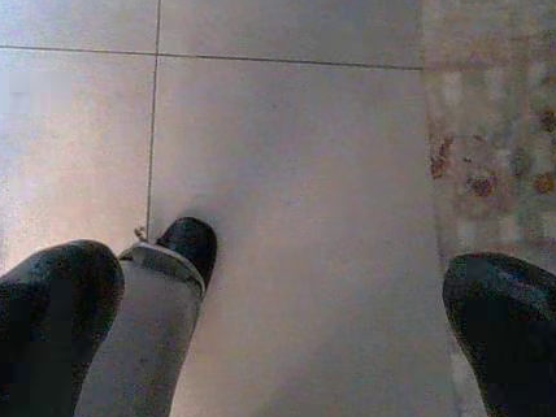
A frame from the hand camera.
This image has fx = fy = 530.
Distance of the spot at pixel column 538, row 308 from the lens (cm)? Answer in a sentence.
The distance from the camera to the spot at pixel column 538, row 308 is 7.9 centimeters.
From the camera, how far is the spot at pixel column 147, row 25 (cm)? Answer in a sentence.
Along the camera's viewing axis, the spot at pixel column 147, row 25 is 61.9 centimeters out.
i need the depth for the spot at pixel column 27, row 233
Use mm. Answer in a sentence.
The z-distance from the camera to the spot at pixel column 27, row 233 is 613 millimeters.
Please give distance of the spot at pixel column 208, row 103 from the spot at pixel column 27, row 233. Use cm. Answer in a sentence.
The real-world distance between the spot at pixel column 208, row 103 and the spot at pixel column 27, row 233 is approximately 27.1 centimeters.
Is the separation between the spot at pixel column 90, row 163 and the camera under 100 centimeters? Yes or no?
yes
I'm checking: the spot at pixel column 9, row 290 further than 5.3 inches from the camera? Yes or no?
no
